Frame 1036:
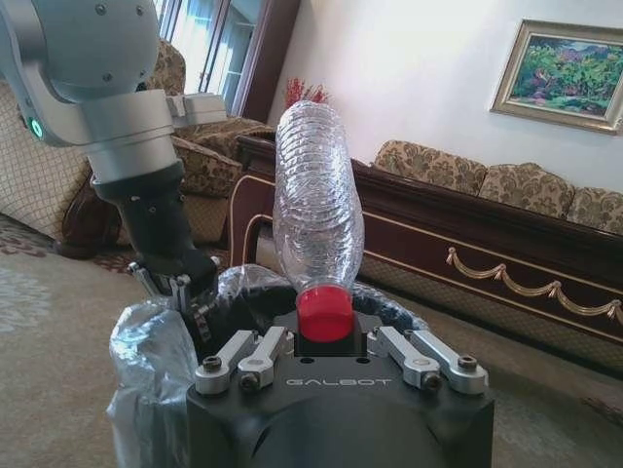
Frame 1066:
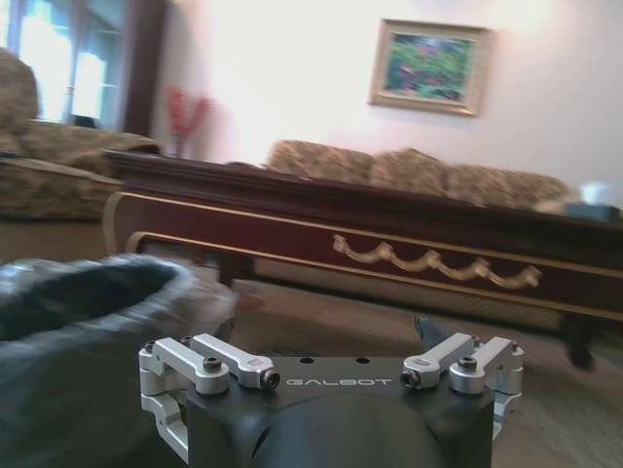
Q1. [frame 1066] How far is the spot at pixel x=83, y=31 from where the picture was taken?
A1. About 291 centimetres

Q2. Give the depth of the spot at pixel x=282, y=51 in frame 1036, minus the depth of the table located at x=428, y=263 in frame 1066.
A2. 245 centimetres

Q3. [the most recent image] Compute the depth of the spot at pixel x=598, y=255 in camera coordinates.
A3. About 82 centimetres

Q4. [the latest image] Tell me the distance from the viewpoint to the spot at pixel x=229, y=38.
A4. About 314 centimetres

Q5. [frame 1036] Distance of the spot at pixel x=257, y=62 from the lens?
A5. About 308 centimetres

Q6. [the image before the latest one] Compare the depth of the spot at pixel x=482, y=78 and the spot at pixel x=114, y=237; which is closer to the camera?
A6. The spot at pixel x=114, y=237

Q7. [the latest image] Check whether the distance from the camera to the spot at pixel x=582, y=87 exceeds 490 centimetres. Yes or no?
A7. No

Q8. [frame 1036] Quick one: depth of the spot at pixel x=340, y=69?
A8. About 321 centimetres

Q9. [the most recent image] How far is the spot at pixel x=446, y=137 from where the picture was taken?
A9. About 288 centimetres

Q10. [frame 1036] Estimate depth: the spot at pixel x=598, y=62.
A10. About 251 centimetres

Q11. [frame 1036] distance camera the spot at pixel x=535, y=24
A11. About 265 centimetres

